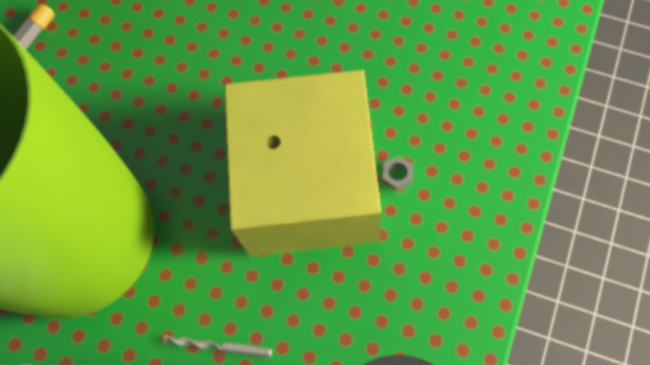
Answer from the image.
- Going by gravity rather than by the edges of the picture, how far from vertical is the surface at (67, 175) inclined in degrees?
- 0 degrees
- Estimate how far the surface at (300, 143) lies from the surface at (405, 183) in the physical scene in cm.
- 7.2 cm
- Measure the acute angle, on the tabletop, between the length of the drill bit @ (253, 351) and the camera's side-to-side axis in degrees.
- 8 degrees
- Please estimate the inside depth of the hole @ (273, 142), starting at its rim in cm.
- 1.1 cm
